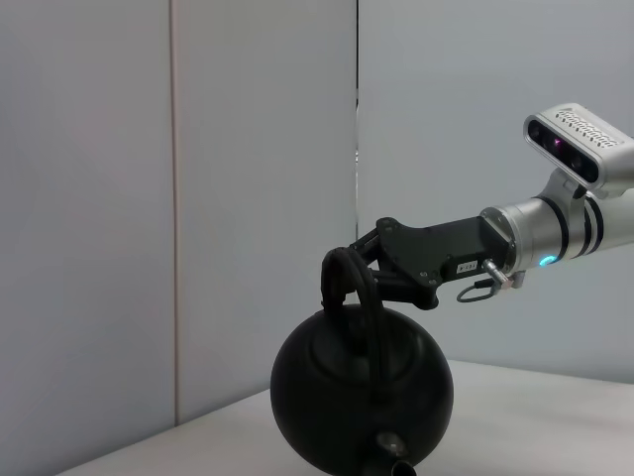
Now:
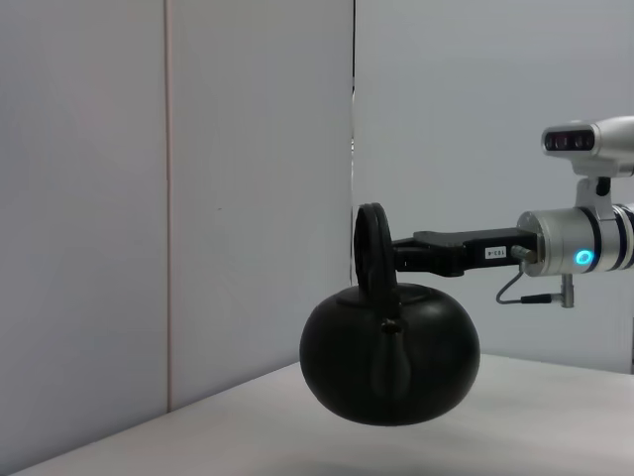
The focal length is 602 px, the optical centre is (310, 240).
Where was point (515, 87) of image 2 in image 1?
[518, 96]
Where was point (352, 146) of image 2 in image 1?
[356, 157]
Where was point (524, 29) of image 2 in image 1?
[526, 38]
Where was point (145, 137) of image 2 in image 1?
[150, 152]
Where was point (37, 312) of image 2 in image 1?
[44, 328]
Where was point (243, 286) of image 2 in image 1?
[249, 297]
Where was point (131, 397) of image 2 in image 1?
[138, 410]
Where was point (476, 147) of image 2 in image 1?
[481, 156]
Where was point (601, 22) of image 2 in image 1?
[603, 30]
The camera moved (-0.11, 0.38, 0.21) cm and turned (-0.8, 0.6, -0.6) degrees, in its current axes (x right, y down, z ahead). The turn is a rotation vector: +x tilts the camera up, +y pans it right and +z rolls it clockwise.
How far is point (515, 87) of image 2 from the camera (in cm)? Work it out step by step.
In image 1: (518, 96)
Lens distortion: small
Corrected for the turn = (518, 96) rotated by (0.8, -0.6, 0.6) degrees = (513, 90)
Disparity in y = 90 − 87 = 3 px, too small to triangulate
Depth by eye ≈ 83.0 cm
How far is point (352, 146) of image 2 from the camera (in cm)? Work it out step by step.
In image 1: (356, 157)
Lens distortion: small
Corrected for the turn = (356, 157) rotated by (0.8, -0.6, 0.6) degrees = (351, 149)
Disparity in y = 149 − 146 = 3 px, too small to triangulate
Depth by eye ≈ 95.7 cm
